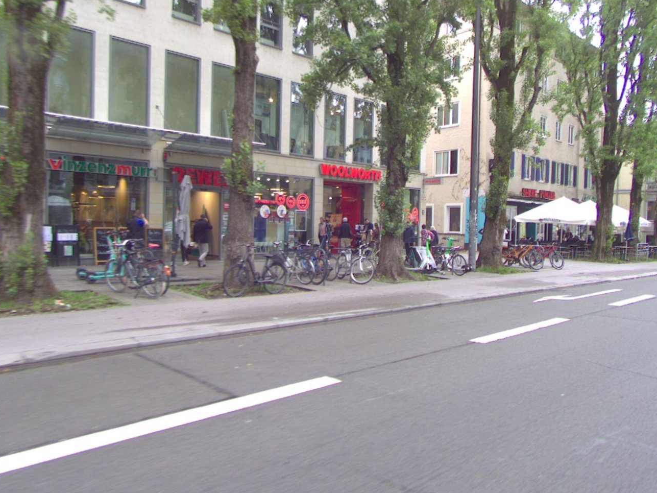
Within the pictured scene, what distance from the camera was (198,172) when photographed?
59.4 ft

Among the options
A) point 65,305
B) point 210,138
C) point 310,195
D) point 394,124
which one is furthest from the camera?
point 310,195

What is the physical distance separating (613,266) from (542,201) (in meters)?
12.8

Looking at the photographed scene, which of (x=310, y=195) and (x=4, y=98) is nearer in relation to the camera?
(x=4, y=98)

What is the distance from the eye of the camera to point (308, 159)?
21.9 meters

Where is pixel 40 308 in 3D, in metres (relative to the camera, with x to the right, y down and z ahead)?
(-4.86, 1.02, 8.29)

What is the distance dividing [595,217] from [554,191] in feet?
26.6

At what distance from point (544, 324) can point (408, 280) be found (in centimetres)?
605

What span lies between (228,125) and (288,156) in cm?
942

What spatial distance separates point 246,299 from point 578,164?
1502 inches

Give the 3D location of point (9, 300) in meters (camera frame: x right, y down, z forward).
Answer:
(-5.48, 0.90, 8.42)

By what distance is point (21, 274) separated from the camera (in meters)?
8.59

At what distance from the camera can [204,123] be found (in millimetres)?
18488

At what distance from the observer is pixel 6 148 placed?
27.6ft

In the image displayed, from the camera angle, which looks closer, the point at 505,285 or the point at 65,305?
the point at 65,305

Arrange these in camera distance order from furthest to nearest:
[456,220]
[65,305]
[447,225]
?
[456,220], [447,225], [65,305]

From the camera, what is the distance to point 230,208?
38.9 ft

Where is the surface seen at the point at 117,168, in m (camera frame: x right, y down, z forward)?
(-6.91, -2.45, 16.15)

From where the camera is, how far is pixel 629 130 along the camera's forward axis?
25696 millimetres

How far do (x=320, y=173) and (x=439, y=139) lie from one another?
14.8 meters

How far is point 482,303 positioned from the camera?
11200 millimetres

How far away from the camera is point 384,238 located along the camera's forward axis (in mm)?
15869

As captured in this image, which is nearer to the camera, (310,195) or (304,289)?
(304,289)
